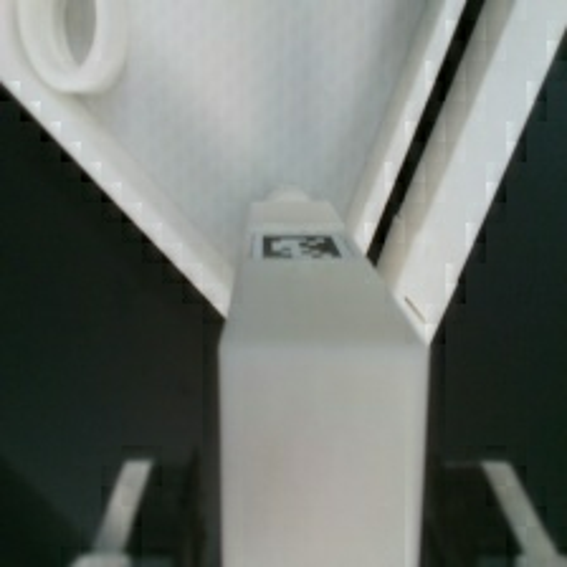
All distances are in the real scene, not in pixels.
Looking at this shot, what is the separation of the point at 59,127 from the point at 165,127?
4.2 cm

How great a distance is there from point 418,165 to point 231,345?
0.478 ft

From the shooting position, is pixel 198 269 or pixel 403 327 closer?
pixel 403 327

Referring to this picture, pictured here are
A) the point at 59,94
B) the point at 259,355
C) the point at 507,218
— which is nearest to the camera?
the point at 259,355

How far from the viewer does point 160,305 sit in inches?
7.63

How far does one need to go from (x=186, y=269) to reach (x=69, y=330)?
0.238 ft

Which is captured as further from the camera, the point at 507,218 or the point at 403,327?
the point at 507,218

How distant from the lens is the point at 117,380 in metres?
0.20

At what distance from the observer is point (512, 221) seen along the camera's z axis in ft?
0.64

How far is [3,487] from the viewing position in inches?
8.00

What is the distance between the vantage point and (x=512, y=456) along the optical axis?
0.689 ft

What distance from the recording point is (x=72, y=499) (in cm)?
20.5

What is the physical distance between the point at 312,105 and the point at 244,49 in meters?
0.03

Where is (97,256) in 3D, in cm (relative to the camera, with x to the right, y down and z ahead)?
(-9.0, -0.6, 19.0)

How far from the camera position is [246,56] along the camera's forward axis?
180mm

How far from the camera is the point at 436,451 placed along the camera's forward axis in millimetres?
208

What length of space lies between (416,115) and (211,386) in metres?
0.12

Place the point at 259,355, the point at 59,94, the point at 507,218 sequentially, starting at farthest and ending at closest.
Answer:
the point at 507,218 > the point at 59,94 > the point at 259,355

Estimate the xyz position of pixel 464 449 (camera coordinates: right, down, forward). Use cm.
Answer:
(9.2, 5.0, 20.8)

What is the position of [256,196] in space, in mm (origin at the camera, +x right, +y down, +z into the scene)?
(-14, -22, 188)

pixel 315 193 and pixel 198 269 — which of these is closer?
pixel 198 269

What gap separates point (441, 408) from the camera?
0.20m

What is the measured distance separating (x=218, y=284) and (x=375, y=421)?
110 millimetres
